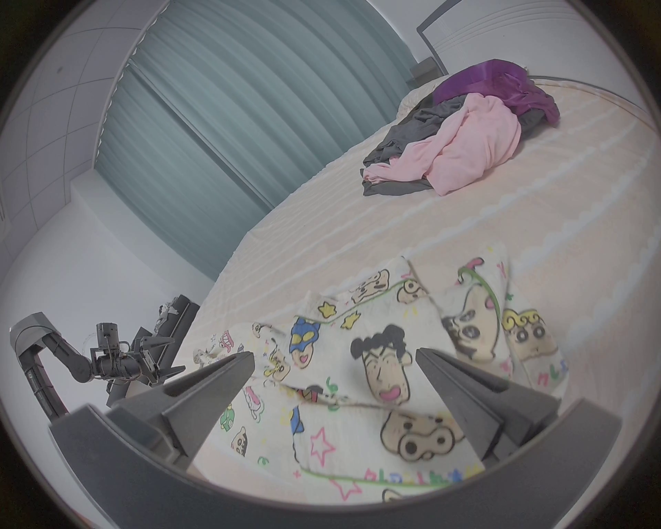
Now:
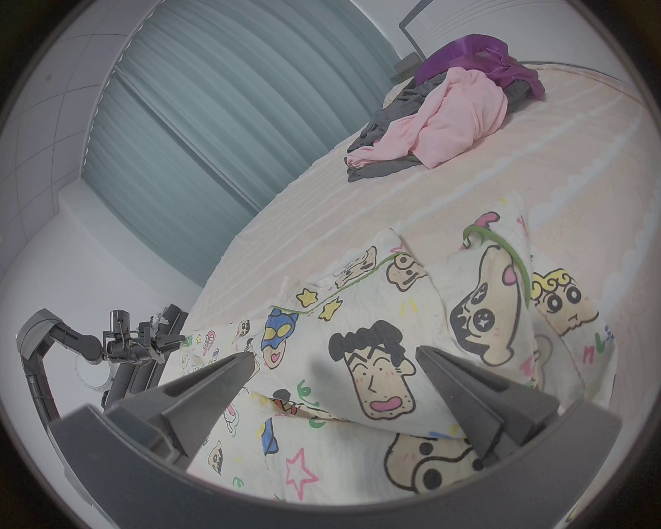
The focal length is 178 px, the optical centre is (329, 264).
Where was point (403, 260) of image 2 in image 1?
[410, 286]
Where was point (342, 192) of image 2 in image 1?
[357, 205]
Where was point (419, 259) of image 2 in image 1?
[424, 285]
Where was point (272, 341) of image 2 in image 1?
[299, 345]
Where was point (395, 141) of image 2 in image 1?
[410, 163]
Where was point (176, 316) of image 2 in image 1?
[184, 307]
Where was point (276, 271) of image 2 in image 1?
[295, 278]
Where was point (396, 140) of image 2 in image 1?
[411, 163]
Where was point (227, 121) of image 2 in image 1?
[242, 119]
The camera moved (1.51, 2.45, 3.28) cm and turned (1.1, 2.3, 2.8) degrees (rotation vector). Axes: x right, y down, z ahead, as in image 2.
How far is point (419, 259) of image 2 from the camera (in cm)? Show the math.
Same point in image 1: (424, 285)
Lens distortion: too large to triangulate
Estimated depth ≈ 13.4 cm
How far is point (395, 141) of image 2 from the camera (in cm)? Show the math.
Same point in image 1: (410, 163)
Lens distortion: too large to triangulate
Estimated depth ≈ 24.2 cm
